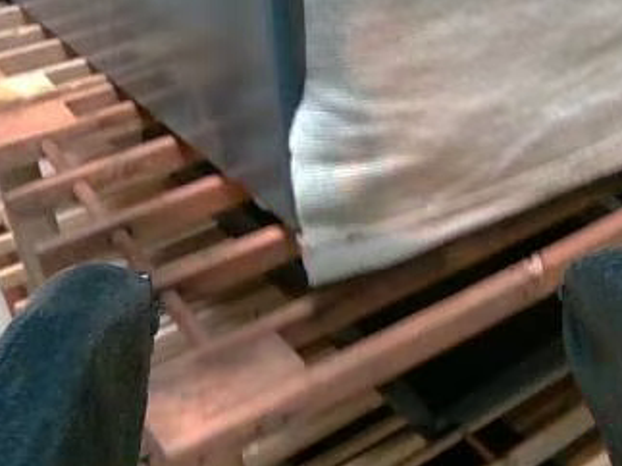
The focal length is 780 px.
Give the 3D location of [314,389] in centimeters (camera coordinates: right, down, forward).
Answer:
(0.1, 5.1, 24.5)

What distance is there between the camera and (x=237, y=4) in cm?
25.4

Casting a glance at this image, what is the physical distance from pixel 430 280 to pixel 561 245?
55mm

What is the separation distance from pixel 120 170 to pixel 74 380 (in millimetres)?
308

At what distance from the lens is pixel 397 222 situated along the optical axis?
0.847ft

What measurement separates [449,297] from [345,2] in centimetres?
12.3

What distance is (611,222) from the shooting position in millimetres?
307

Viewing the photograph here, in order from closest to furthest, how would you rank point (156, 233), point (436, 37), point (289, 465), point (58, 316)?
point (58, 316)
point (436, 37)
point (156, 233)
point (289, 465)

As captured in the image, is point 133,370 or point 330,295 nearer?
point 133,370

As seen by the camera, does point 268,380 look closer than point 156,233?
Yes

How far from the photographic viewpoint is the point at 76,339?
7.4 cm

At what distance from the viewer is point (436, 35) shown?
23.0cm

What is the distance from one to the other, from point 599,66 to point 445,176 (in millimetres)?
72

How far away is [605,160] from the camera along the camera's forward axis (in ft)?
0.96

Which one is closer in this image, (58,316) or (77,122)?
(58,316)

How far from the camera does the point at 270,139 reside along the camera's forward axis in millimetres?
276

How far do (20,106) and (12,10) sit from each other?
0.17m

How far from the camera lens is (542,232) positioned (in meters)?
0.31

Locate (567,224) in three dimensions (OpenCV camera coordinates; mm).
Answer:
(105, -3, 317)

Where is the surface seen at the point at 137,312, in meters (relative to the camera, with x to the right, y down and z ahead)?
(-0.021, 0.010, 0.094)

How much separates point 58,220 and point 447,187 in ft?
0.65

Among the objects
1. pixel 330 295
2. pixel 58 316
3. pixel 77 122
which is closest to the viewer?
pixel 58 316

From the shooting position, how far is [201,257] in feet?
0.98
